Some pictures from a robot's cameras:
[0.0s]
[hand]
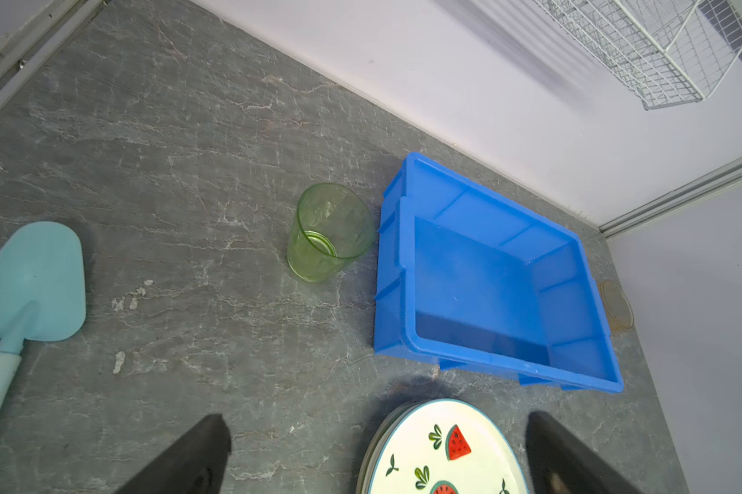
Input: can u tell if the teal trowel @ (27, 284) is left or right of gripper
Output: left
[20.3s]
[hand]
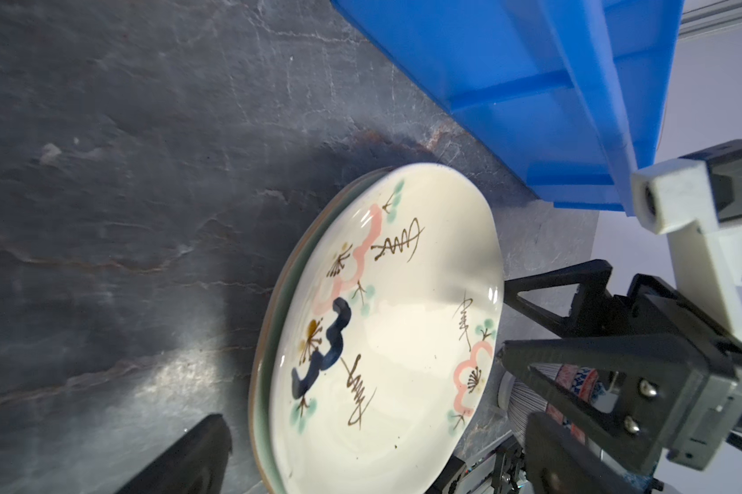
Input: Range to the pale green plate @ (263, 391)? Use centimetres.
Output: 11.7 cm
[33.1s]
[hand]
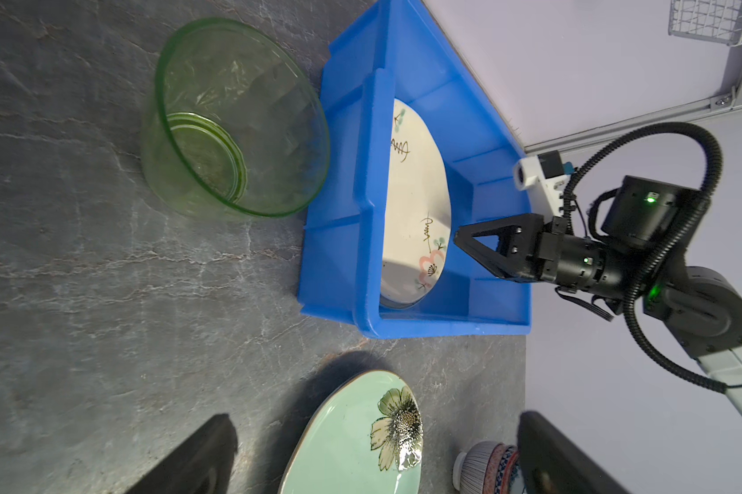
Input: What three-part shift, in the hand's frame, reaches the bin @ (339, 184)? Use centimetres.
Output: 2.1 cm left, 3.3 cm up and 17.2 cm forward
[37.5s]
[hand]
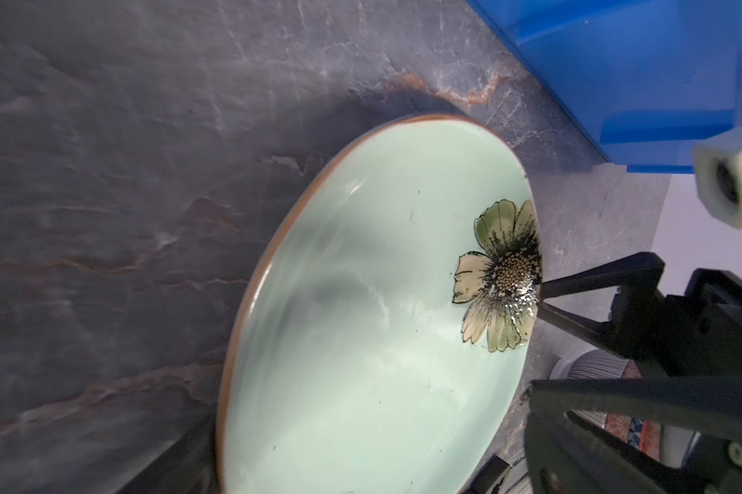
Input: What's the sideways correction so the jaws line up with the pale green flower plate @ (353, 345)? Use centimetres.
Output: 0.6 cm left
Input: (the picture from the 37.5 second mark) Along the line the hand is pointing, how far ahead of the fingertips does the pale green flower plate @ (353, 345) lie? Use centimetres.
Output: 4.0 cm
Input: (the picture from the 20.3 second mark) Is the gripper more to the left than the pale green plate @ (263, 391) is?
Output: nope
